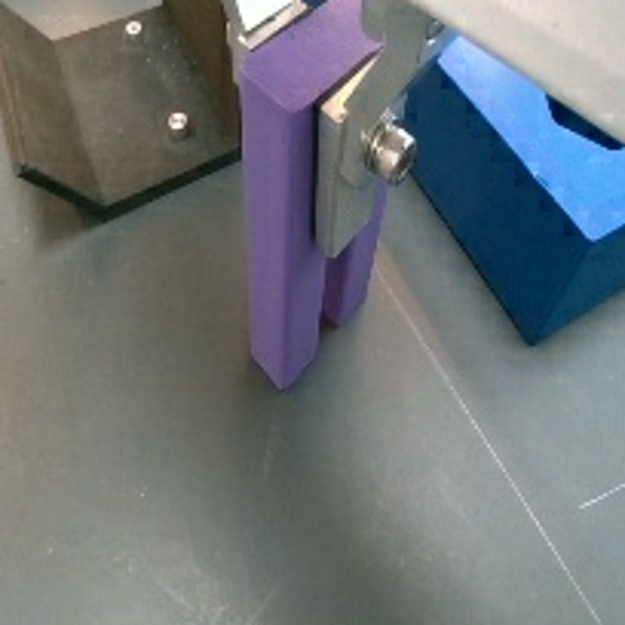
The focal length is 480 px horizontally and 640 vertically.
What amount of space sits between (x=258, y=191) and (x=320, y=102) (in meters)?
0.030

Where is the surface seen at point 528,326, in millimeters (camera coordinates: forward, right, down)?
(202, 89, 4)

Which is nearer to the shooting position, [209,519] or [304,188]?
[304,188]

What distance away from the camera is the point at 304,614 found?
154 millimetres

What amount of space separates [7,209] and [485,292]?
0.226m

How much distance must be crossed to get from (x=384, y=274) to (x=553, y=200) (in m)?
0.071

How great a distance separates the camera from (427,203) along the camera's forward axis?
0.239 metres

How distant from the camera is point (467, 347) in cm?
20.3

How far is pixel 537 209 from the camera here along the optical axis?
0.181m

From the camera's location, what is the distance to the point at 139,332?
19.6 centimetres

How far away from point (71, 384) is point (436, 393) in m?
0.144

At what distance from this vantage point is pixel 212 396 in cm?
18.5

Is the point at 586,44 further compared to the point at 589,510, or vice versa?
the point at 589,510

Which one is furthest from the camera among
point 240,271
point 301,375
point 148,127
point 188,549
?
point 148,127

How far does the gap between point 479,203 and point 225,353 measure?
11.8 centimetres

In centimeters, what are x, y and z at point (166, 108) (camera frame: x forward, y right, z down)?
(25.0, -7.9, -8.3)

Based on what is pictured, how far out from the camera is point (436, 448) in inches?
7.17

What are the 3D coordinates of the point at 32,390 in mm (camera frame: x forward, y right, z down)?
(181, -110, 23)

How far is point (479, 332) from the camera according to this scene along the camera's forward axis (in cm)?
20.7

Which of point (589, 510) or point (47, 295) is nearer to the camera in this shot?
point (589, 510)

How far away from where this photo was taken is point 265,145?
0.128m

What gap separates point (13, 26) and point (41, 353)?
14.8 centimetres

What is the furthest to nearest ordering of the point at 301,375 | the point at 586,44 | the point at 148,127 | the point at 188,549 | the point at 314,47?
the point at 148,127 > the point at 301,375 > the point at 188,549 > the point at 314,47 > the point at 586,44
